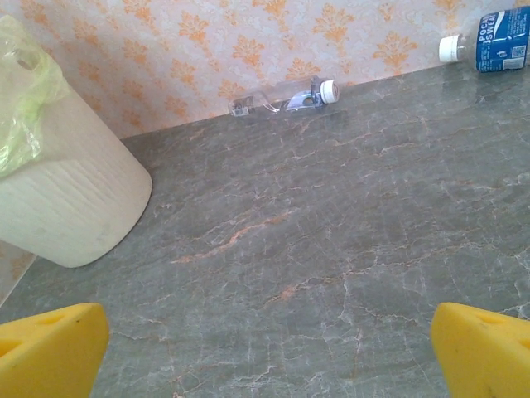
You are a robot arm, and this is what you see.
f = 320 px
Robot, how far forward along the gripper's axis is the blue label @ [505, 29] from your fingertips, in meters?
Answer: Along the tool axis, the blue label @ [505, 29] sits beyond the tool tip by 0.329 meters.
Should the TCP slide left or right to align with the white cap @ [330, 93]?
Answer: Horizontally, the white cap @ [330, 93] is offset from the gripper to the right.
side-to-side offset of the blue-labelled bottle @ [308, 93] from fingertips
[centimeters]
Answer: Taken left-right from the claw, the blue-labelled bottle @ [308, 93] is located 6.0 centimeters right.
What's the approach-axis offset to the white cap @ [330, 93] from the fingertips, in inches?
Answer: The axial distance from the jaws to the white cap @ [330, 93] is 16.2 inches.
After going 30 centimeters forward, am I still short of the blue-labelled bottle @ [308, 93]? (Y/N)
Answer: Y
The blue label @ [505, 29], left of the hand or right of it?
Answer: Relative to my fingers, the blue label @ [505, 29] is on my right.
